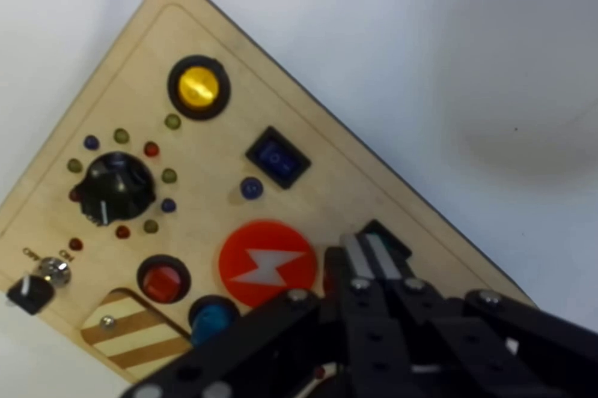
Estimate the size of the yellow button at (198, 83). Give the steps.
Physical size ≈ 1.5 cm
Endpoints: (198, 66), (198, 110)
Apparent size = 110 − 66 = 44 px
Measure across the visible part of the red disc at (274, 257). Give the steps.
Physical size ≈ 3.9 cm
Endpoints: (220, 275), (310, 246)
Apparent size = √((310 − 220)² + (275 − 246)²) = 95 px
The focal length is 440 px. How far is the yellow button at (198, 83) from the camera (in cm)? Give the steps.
Depth = focal length × physical size ÷ apparent size = 440 × 1.5 ÷ 44 = 15.0 cm
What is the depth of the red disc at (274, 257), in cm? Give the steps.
Depth = focal length × physical size ÷ apparent size = 440 × 3.9 ÷ 95 = 18.1 cm
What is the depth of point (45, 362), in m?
0.236
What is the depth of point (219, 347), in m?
0.101
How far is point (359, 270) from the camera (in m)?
0.141
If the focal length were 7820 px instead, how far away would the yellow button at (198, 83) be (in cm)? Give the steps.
Depth = focal length × physical size ÷ apparent size = 7820 × 1.5 ÷ 44 = 266.6 cm
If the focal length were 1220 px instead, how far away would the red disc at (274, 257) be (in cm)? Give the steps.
Depth = focal length × physical size ÷ apparent size = 1220 × 3.9 ÷ 95 = 50.1 cm
